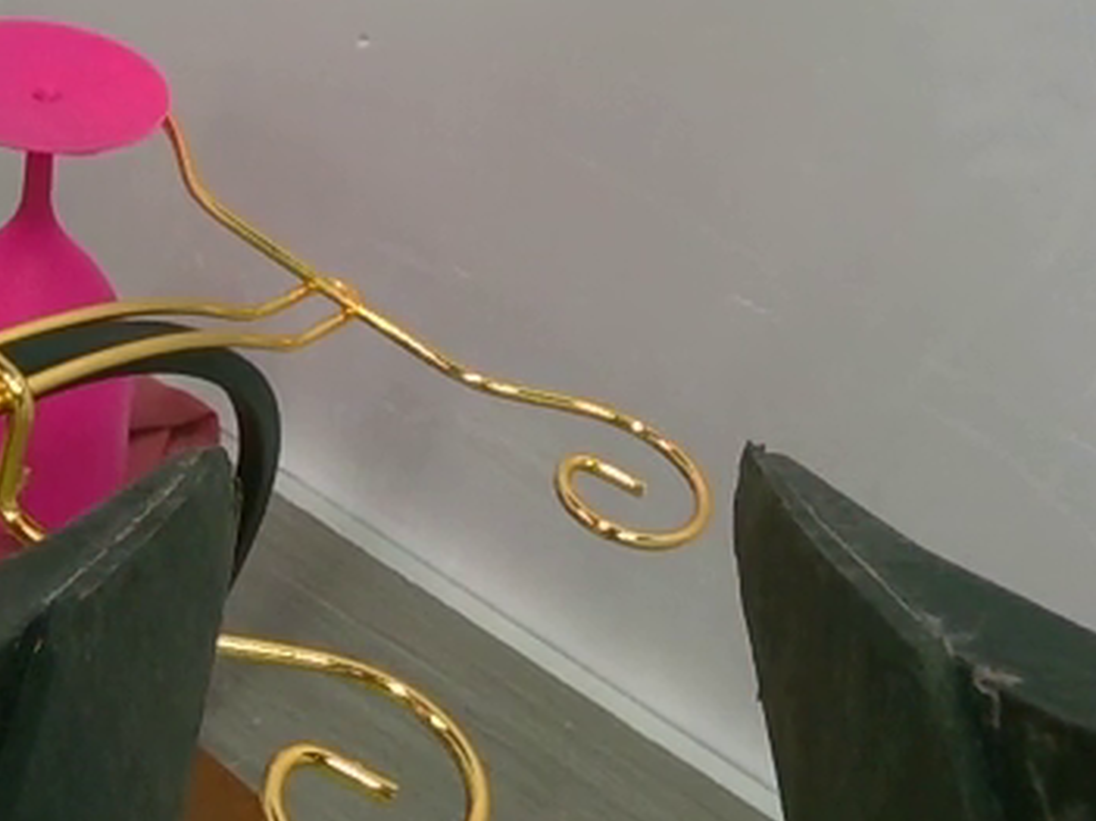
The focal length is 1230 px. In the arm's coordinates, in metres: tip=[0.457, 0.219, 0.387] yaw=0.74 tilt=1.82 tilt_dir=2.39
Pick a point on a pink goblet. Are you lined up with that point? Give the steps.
Pink goblet: pixel (39, 88)
Spot straight below the gripper: below the image
Offset right in the image ≈ -0.113 m
Offset up in the image ≈ 0.240 m
Image right, in the arm's axes = (cos(yaw), sin(yaw)) = (cos(0.74), sin(0.74)) = (0.738, 0.674)
Image up, in the arm's axes = (-sin(yaw), cos(yaw)) = (-0.674, 0.738)
Move = offset right · image right + offset up · image up = -0.113 · (0.738, 0.674) + 0.240 · (-0.674, 0.738) = (-0.245, 0.101) m
Goal = tip + move = (0.457, 0.219) + (-0.245, 0.101) = (0.212, 0.320) m
Distance to move = √((-0.245)² + 0.101²) = 0.265 m
Lined up (within 0.02 m)? 0.265 ≥ 0.02, so no
